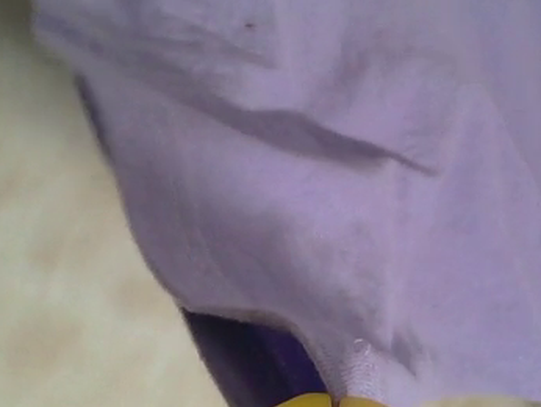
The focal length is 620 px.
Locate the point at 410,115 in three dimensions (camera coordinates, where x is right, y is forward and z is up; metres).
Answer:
(0.075, 0.323, 0.047)

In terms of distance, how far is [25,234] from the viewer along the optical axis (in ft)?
0.76

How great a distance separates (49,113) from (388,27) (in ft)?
0.57

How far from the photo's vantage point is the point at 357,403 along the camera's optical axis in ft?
0.28

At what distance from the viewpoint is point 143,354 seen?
0.850 ft

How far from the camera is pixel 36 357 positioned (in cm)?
23.0

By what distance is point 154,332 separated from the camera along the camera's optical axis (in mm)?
264

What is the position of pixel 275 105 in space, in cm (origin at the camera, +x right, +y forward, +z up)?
(0.3, 25.4, 4.0)

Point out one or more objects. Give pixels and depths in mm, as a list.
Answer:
- t-shirt [357, 122]: 293 mm

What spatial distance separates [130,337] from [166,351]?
0.02 metres

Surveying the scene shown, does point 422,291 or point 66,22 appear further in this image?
point 422,291

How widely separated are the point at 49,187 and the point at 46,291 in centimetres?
3.9

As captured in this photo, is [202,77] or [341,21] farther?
[341,21]

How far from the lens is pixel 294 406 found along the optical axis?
8.6cm

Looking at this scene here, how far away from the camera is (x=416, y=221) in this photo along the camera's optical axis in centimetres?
33.1

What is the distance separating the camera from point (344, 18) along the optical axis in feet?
0.97

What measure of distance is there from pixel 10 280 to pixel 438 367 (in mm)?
235

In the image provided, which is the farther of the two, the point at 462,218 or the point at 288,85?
the point at 462,218
